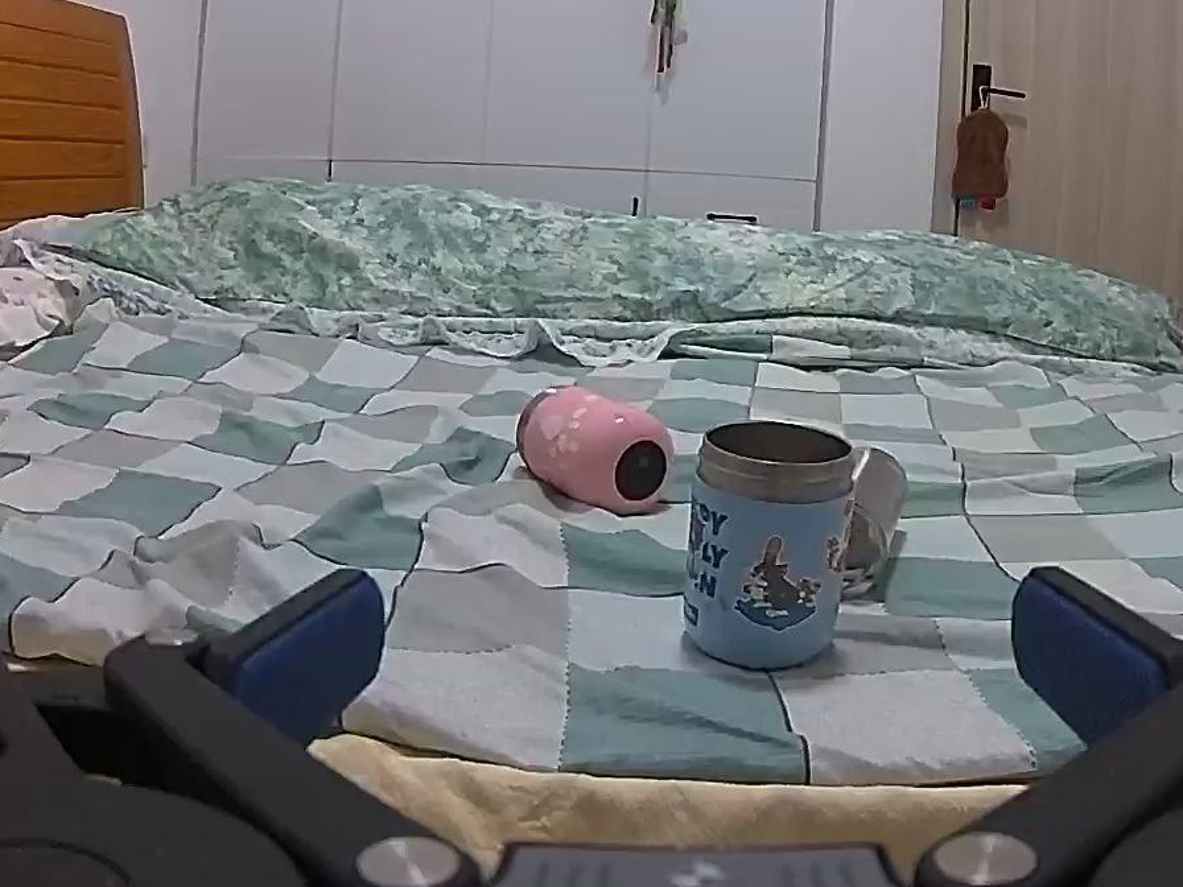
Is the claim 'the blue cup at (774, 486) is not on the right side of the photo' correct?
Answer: No
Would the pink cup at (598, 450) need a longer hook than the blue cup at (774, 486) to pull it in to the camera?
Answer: Yes
